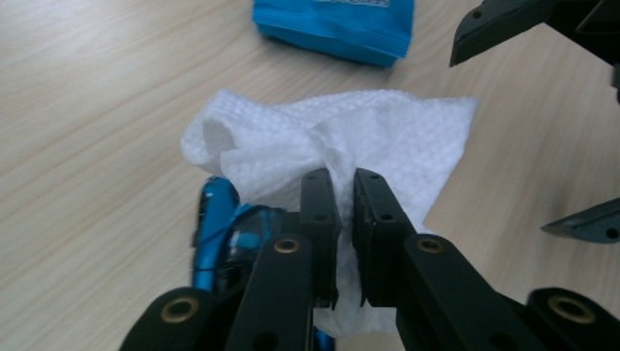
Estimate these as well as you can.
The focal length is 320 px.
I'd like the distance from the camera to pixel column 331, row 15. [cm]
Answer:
21.5
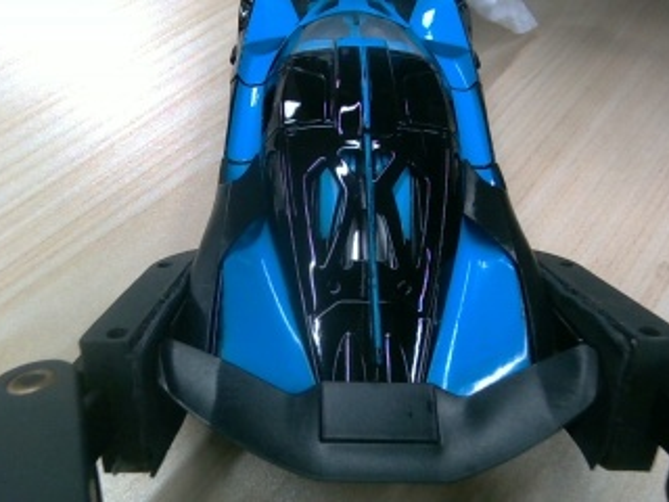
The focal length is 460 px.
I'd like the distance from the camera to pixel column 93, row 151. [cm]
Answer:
13.1
